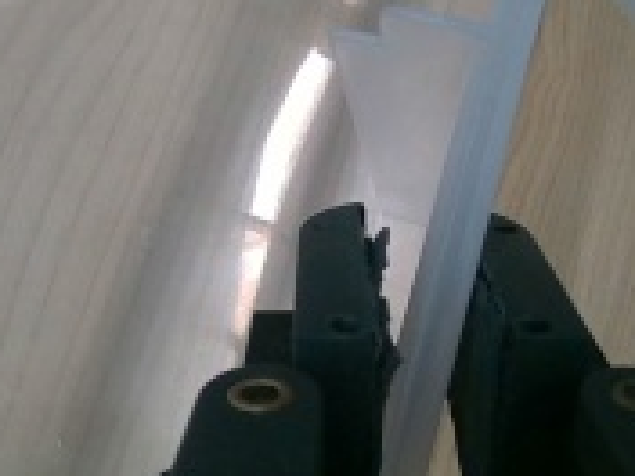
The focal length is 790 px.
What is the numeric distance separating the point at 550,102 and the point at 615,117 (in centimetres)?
1.5

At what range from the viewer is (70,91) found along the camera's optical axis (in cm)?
19.8

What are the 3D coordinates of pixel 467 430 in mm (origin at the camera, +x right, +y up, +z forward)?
(17, -21, 87)

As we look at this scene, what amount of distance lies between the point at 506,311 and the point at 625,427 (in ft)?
0.056

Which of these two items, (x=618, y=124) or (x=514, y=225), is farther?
(x=618, y=124)

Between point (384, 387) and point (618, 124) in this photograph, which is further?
point (618, 124)

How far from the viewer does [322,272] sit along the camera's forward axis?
91 mm

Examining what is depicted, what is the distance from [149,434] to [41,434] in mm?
26

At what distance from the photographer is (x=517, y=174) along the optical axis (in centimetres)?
18.0

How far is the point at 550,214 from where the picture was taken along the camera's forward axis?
17.7cm

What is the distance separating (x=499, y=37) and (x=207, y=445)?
52mm

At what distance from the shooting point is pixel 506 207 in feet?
0.586

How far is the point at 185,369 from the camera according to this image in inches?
7.11

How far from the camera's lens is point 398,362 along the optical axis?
8.4 cm

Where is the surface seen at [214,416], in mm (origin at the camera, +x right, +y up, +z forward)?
(-9, -16, 70)

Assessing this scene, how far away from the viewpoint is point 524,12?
83 mm

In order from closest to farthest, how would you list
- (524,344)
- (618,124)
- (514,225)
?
1. (524,344)
2. (514,225)
3. (618,124)

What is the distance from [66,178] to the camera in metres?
0.194

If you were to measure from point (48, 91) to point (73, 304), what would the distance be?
55mm

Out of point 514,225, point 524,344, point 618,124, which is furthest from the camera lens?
point 618,124

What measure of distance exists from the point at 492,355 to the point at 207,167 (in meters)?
0.121

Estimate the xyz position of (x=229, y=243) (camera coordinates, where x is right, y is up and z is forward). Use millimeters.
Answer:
(-21, -1, 185)
